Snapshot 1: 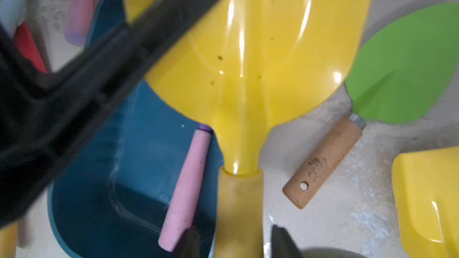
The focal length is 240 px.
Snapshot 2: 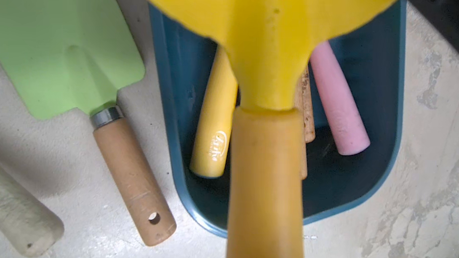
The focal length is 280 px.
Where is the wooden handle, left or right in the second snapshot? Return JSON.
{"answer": "left"}
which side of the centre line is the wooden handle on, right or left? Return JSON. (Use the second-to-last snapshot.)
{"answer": "right"}
